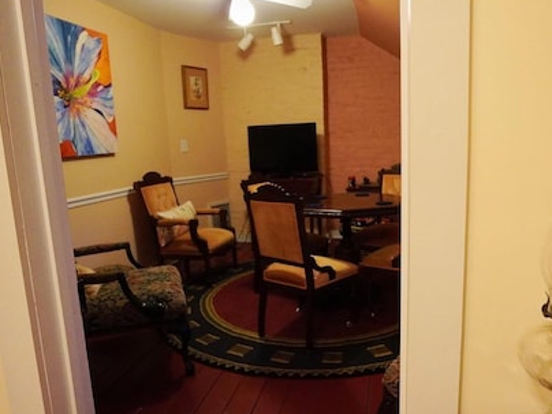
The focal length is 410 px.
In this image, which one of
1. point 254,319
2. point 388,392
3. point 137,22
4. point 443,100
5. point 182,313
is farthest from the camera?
point 137,22

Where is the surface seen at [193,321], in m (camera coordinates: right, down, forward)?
(-0.60, 0.85, 3.06)

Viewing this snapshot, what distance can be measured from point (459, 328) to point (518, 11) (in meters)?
0.54

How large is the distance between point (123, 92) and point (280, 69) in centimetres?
194

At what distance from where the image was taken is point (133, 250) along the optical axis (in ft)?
13.4

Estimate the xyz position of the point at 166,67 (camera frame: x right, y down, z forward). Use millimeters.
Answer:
(-1189, -1530, 4582)

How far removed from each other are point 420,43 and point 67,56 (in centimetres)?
331

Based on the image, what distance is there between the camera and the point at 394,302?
310 centimetres

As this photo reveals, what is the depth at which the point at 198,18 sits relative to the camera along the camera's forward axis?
4127 millimetres

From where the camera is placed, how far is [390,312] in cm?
296

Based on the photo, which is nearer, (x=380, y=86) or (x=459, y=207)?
(x=459, y=207)

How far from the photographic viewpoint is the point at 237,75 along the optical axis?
203 inches

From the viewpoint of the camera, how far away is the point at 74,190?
11.0 feet

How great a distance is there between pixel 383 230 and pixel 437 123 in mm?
2934

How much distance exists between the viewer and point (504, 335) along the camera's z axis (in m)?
0.71

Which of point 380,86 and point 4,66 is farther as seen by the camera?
point 380,86

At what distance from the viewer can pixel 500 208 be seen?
673mm

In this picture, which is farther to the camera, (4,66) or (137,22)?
(137,22)

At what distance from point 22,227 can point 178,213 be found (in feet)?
10.00

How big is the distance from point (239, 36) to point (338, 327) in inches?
143

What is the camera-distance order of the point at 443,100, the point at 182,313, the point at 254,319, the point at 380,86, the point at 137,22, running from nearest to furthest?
the point at 443,100 < the point at 182,313 < the point at 254,319 < the point at 137,22 < the point at 380,86

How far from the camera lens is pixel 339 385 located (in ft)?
7.09

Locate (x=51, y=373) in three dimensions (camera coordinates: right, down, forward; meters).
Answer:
(-0.52, 0.39, 0.99)
